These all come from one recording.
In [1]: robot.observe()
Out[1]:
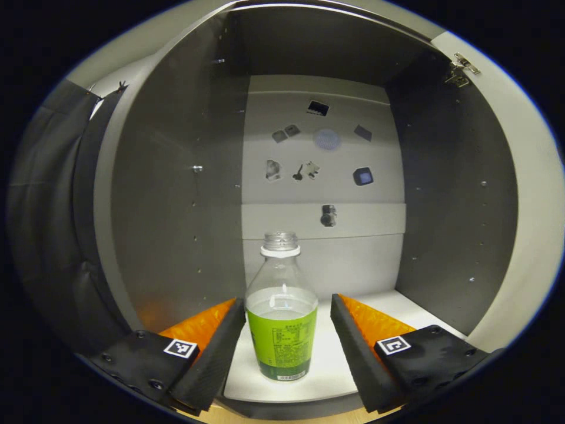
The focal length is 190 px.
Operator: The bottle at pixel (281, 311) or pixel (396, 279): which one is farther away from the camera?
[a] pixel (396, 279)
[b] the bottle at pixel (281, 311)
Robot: [a]
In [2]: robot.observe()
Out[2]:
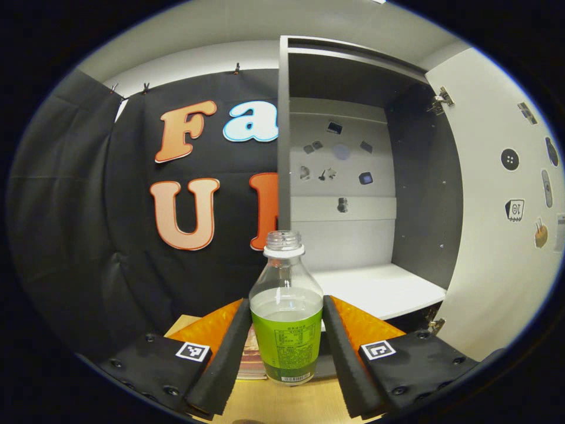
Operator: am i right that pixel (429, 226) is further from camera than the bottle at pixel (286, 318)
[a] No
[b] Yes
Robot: [b]
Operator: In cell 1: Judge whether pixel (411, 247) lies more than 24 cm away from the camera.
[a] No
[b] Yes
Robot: [b]
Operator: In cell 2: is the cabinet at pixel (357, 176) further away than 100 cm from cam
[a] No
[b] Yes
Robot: [a]
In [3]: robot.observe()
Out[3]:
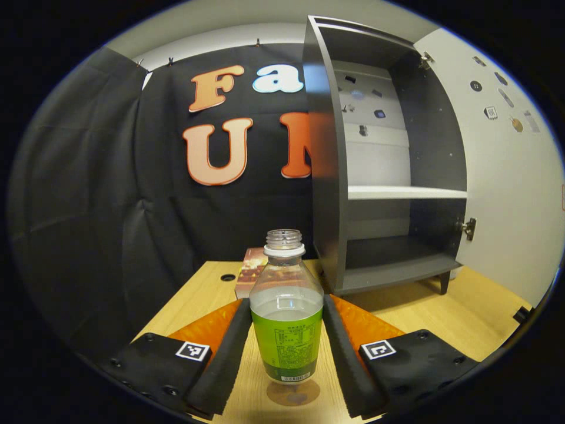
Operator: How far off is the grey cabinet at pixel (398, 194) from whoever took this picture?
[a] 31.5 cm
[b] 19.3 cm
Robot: [a]
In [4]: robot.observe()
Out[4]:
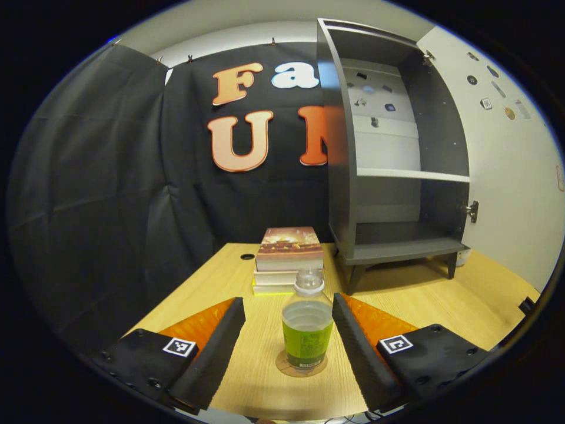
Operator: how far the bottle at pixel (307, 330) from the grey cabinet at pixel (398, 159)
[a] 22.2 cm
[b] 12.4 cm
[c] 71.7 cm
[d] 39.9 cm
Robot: [c]
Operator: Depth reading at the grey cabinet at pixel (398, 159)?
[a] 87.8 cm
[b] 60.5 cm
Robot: [b]
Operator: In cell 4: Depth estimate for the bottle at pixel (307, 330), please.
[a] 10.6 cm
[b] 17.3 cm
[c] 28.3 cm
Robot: [b]
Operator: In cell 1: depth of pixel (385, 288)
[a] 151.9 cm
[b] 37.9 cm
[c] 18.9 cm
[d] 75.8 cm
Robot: [b]
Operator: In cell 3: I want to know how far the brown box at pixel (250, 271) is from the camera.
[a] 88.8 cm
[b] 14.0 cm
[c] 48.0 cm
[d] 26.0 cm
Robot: [c]
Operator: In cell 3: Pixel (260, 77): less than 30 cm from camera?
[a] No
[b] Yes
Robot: [a]
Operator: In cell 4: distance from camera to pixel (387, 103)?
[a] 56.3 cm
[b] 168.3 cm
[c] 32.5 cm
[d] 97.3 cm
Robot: [a]
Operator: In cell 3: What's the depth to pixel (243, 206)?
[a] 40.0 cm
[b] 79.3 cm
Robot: [b]
